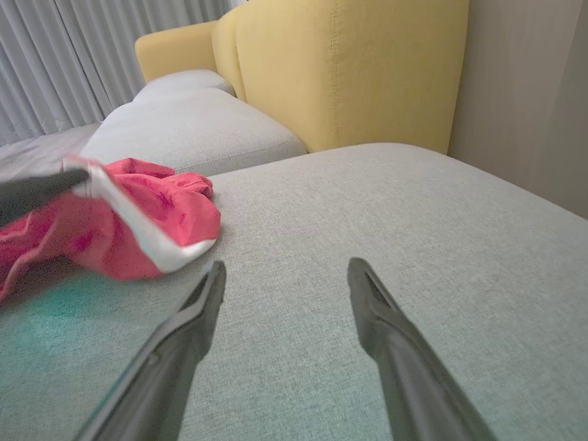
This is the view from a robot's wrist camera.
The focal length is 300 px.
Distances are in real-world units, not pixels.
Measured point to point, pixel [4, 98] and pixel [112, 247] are 155.1 in apart.
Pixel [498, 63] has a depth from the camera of 23.4 in.
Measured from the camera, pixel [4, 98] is 111.7 in away.
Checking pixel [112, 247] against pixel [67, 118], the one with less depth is pixel [112, 247].
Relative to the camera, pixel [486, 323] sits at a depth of 7.6 in.
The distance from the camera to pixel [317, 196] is 13.6 in.
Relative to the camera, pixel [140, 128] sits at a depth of 32.9 in.
